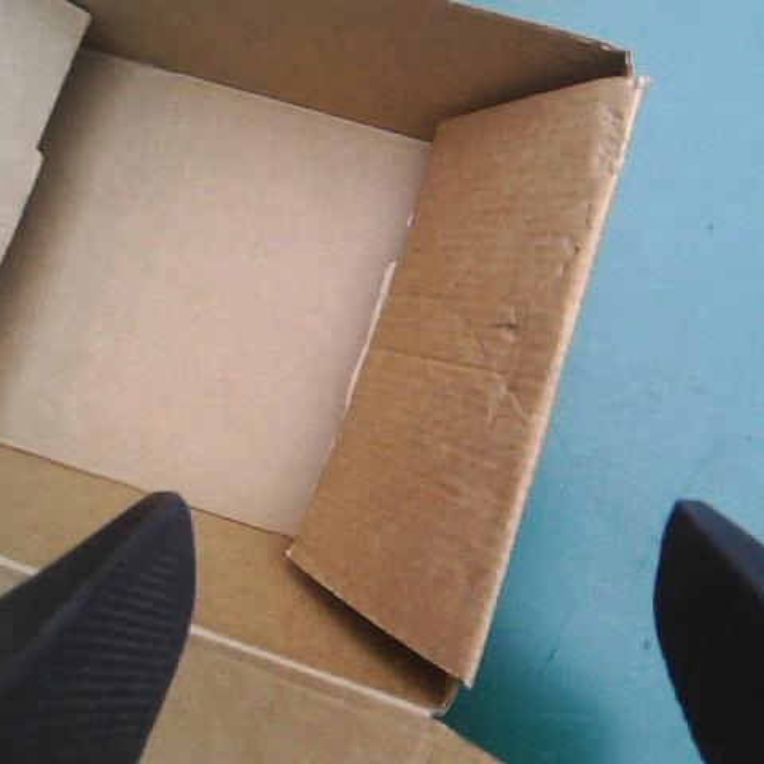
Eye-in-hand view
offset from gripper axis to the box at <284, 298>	Left by 59mm, down by 27mm.
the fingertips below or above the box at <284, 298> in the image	Below.
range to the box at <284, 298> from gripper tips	227mm.
